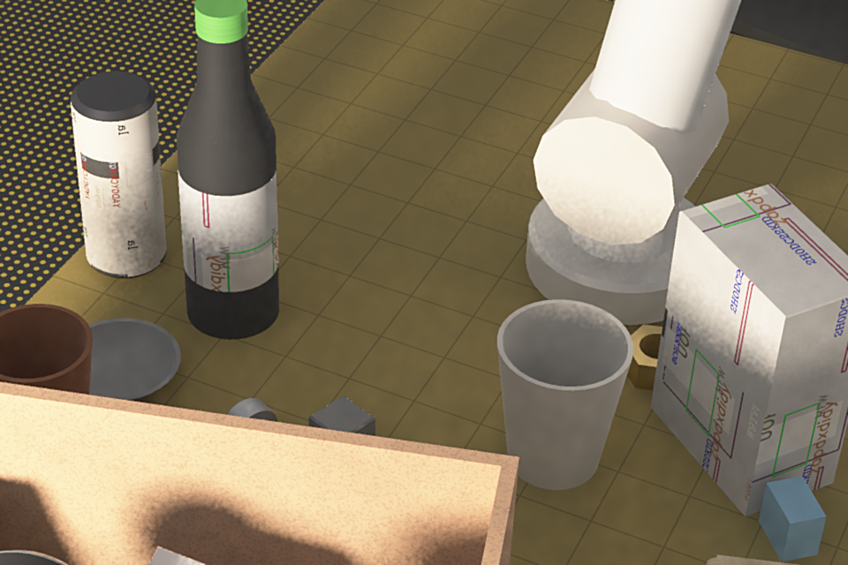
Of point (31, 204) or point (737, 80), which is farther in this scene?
point (31, 204)

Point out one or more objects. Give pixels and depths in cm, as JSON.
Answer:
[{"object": "bottle", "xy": [228, 184], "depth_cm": 115.8}, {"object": "can", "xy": [119, 173], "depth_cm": 122.0}]

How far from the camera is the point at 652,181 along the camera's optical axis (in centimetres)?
118.3

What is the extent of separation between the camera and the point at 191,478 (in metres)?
0.962

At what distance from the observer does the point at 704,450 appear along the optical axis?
115.4cm

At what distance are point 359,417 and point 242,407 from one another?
0.070 m

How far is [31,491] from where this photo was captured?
38.90 inches

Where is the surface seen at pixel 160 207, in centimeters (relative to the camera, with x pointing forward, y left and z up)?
(126.1, 17.2, 4.9)

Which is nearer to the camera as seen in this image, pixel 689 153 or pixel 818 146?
pixel 689 153

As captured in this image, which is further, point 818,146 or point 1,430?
point 818,146

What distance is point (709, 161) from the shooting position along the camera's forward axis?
140.3 cm

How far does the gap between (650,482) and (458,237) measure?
25.4 cm

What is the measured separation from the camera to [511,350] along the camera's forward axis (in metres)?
1.131

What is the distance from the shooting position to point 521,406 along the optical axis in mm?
1103

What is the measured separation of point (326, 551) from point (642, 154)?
1.122 feet

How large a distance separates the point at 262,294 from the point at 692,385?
277 millimetres

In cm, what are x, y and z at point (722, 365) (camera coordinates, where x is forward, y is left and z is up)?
(110.7, -17.0, -4.8)

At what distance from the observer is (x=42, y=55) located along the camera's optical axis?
270.3cm
